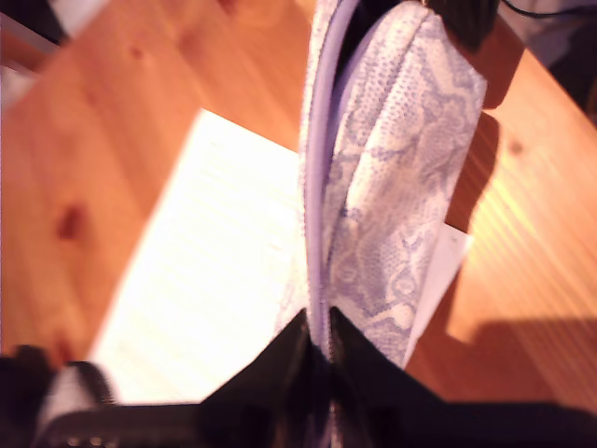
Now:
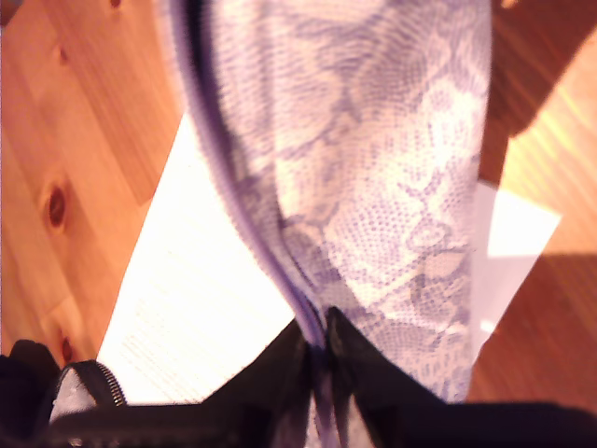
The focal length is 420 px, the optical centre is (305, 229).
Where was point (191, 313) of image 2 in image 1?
[182, 313]
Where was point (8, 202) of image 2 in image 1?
[24, 219]
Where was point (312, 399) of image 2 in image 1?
moved
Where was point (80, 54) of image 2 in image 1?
[103, 96]
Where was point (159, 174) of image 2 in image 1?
[162, 193]
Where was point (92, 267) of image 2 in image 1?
[96, 275]
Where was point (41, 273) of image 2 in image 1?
[48, 282]
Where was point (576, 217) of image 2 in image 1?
[490, 224]
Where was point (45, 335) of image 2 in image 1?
[45, 339]
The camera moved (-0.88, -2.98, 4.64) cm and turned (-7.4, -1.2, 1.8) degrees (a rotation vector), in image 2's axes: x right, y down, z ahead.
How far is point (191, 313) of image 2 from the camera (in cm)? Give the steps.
Same point in image 1: (182, 313)
Lens distortion: small
Without the rotation = (182, 313) rotated by (7.4, 1.2, -1.8) degrees = (195, 261)
Shift in y = 261 - 313 = -52 px
Pixels from centre = 261 - 229 = 32 px
Depth = (focal length × move down - pixels from centre × move ahead) / shift = (420 × (-2.98) - 32 × 4.64) / (-52) = (-1251.6 - 148.48) / (-52) = -1400.08 / (-52) = 26.9 cm
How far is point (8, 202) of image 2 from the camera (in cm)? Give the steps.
Same point in image 1: (24, 219)
Lens distortion: small
Without the rotation = (24, 219) rotated by (7.4, 1.2, -1.8) degrees = (33, 173)
Shift in y = 173 - 202 = -29 px
Pixels from centre = 173 - 229 = -56 px
Depth = (focal length × move down - pixels from centre × move ahead) / shift = (420 × (-2.98) - (-56) × 4.64) / (-29) = (-1251.6 - (-259.84)) / (-29) = -991.76 / (-29) = 34.2 cm
